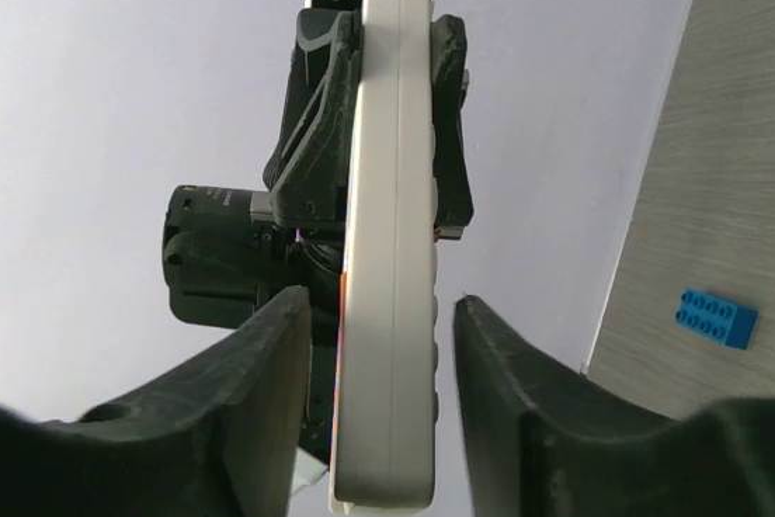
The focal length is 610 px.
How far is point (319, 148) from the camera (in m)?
0.18
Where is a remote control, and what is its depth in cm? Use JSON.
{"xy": [389, 253], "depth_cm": 13.4}
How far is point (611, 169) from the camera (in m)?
0.73
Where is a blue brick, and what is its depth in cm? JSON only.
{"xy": [716, 316], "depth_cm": 46.6}
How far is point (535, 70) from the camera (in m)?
0.71
